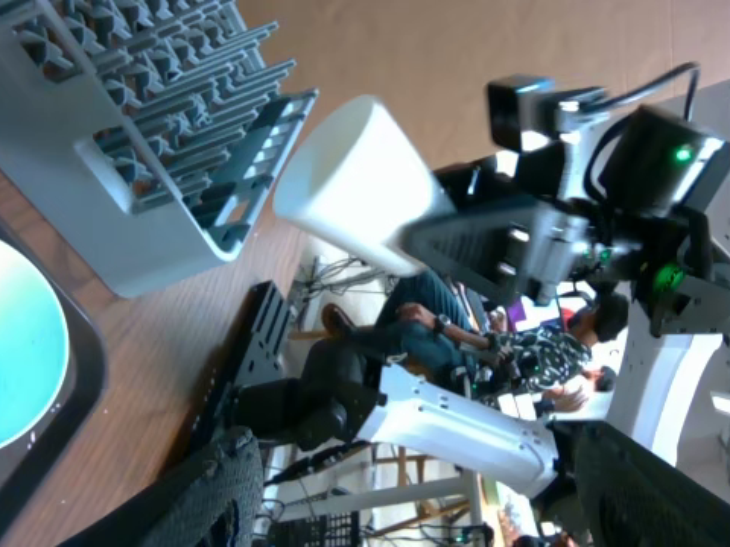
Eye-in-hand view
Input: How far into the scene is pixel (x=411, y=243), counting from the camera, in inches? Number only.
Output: 10.6
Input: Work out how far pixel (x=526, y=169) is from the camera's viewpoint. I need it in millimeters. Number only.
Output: 301
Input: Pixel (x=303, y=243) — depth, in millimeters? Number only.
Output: 834
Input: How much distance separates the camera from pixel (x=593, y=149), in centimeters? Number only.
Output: 30.0
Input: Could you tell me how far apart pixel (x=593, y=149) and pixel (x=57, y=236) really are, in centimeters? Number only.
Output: 38.9
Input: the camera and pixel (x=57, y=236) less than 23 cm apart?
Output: Nope.
